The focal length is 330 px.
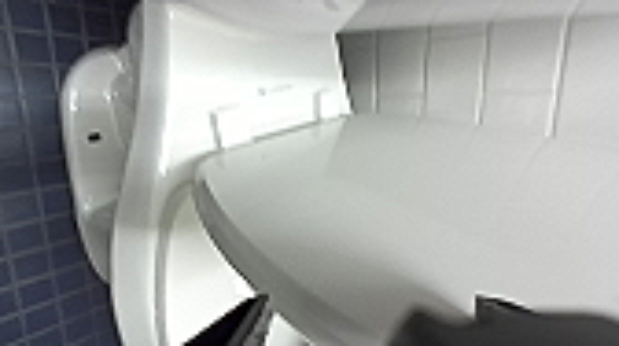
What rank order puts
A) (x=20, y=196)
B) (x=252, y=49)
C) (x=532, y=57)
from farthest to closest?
(x=20, y=196) > (x=532, y=57) > (x=252, y=49)

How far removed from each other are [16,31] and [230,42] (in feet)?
1.546

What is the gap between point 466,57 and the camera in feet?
1.569

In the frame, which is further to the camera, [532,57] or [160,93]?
[532,57]

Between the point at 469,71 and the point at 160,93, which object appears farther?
the point at 469,71

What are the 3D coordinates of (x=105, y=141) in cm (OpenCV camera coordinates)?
(-38.5, -7.7, 63.2)

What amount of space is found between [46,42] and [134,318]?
0.539 m

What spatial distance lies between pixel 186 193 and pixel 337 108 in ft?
0.780

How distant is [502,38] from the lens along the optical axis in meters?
0.451

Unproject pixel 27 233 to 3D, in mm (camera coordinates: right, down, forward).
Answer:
(-488, 92, 576)

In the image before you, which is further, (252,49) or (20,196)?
(20,196)

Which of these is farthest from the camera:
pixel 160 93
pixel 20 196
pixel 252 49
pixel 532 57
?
pixel 20 196

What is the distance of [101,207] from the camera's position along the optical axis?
0.626 meters

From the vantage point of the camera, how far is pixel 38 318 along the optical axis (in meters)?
0.598

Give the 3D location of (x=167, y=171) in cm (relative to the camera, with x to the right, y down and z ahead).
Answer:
(-11.9, -0.9, 28.6)

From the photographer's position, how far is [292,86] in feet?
1.265

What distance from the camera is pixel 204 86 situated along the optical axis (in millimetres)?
304

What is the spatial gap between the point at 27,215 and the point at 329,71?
57.4 cm

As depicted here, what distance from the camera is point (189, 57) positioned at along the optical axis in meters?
0.291

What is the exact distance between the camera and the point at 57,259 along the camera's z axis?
613 mm

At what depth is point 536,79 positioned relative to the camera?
0.441m

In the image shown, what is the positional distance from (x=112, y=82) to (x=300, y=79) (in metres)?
0.438

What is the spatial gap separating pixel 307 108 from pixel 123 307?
28.9 cm
